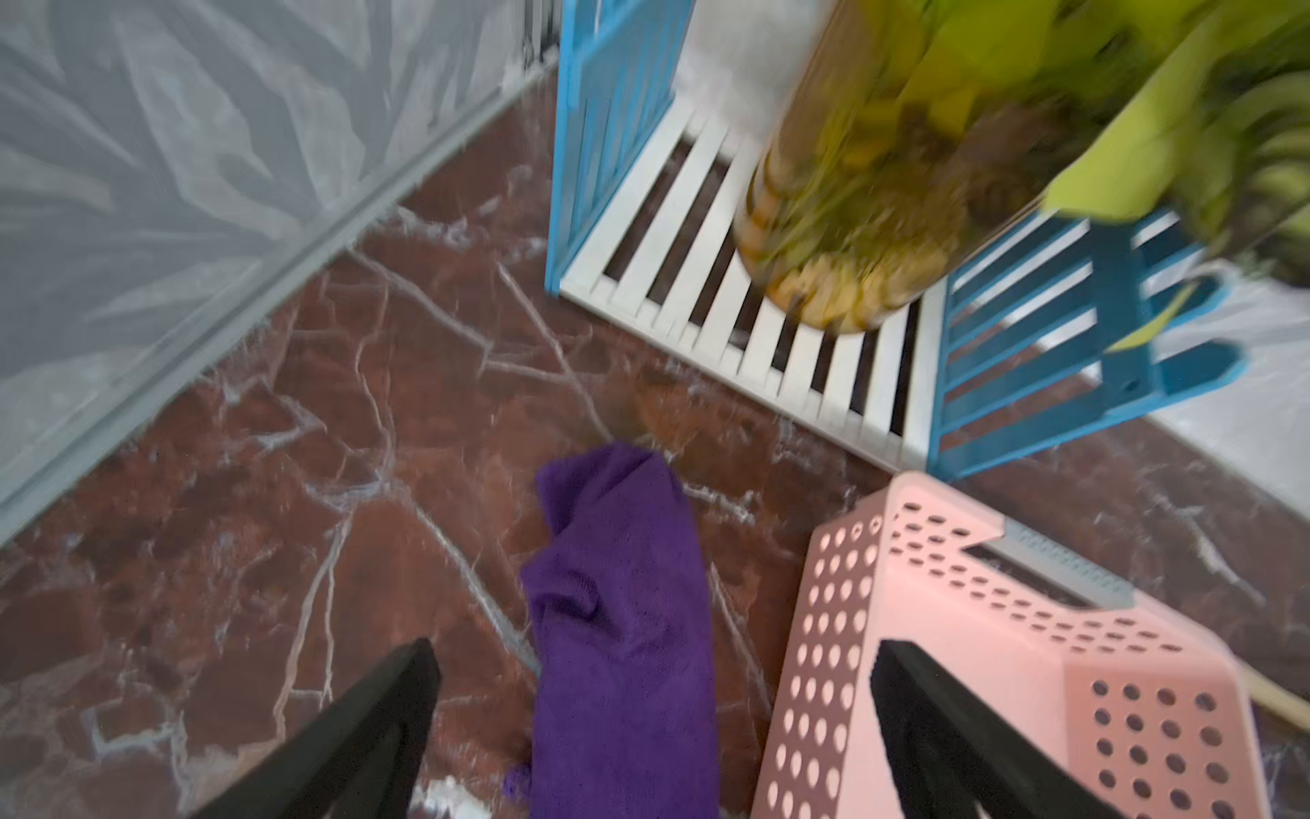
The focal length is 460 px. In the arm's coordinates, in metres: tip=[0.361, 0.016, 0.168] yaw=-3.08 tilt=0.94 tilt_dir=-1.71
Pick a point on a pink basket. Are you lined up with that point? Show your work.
Pink basket: pixel (1112, 680)
Spot straight below the gripper: (580, 654)
Error right in the picture ≈ 0.312 m
Error up in the picture ≈ -0.015 m
Picture right, in the arm's axes = (cos(yaw), sin(yaw)) = (cos(-3.08), sin(-3.08)) = (-0.998, -0.062)
Picture up, in the arm's axes = (-sin(yaw), cos(yaw)) = (0.062, -0.998)
Move = error right × picture right + error up × picture up = 0.312 × (-0.998, -0.062) + (-0.015) × (0.062, -0.998) = (-0.312, -0.004) m
Goal = tip + move = (0.361, 0.016) + (-0.312, -0.004) = (0.049, 0.012) m
Distance to move = √((-0.312)² + (-0.004)²) = 0.312 m
Lined up (within 0.02 m)? 0.312 ≥ 0.02, so no
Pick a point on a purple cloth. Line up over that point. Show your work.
Purple cloth: pixel (625, 731)
Spot straight below the gripper: (580, 654)
Error right in the picture ≈ 0.022 m
Error up in the picture ≈ -0.028 m
Picture right, in the arm's axes = (cos(yaw), sin(yaw)) = (cos(-3.08), sin(-3.08)) = (-0.998, -0.062)
Picture up, in the arm's axes = (-sin(yaw), cos(yaw)) = (0.062, -0.998)
Move = error right × picture right + error up × picture up = 0.022 × (-0.998, -0.062) + (-0.028) × (0.062, -0.998) = (-0.024, 0.027) m
Goal = tip + move = (0.361, 0.016) + (-0.024, 0.027) = (0.337, 0.043) m
Distance to move = √((-0.024)² + 0.027²) = 0.036 m
Lined up before moving (within 0.02 m)? 0.036 ≥ 0.02, so no
